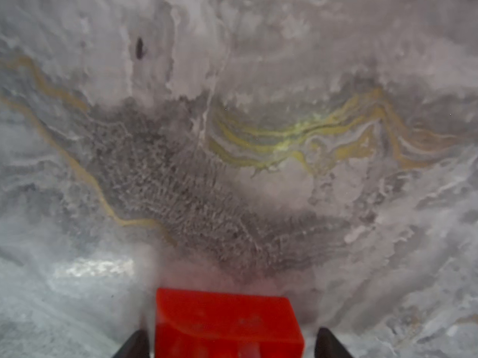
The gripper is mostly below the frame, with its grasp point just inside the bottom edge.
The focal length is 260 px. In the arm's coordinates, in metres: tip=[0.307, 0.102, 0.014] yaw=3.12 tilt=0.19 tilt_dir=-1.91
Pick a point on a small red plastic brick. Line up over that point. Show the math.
Small red plastic brick: at (229, 347)
Where the gripper would land: (229, 345)
Offset right in the picture: about 0.000 m
Offset up in the picture: about 0.016 m
Picture right, in the arm's axes = (cos(yaw), sin(yaw)) = (cos(3.12), sin(3.12)) = (-1.000, 0.022)
Picture up, in the arm's axes = (-sin(yaw), cos(yaw)) = (-0.022, -1.000)
Move = offset right * picture right + offset up * picture up = 0.000 * (-1.000, 0.022) + 0.016 * (-0.022, -1.000) = (0.000, -0.016) m
New position = tip + move = (0.307, 0.102) + (0.000, -0.016) = (0.307, 0.086) m
Distance to move = sqrt(0.000^2 + (-0.016)^2) = 0.016 m
Lined up already (within 0.02 m)? 0.016 < 0.02, so yes
